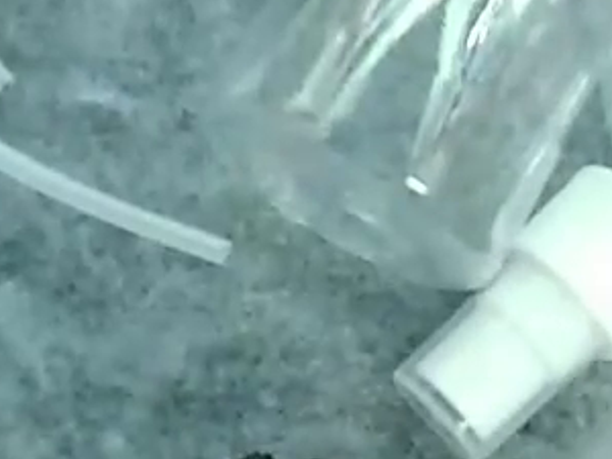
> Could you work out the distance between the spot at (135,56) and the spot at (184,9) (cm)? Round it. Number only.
1
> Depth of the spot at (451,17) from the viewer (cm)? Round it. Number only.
14
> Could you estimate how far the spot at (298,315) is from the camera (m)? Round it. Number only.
0.13
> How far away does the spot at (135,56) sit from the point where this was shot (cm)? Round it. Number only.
13
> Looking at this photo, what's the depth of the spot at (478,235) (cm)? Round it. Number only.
13
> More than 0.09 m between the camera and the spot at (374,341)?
yes
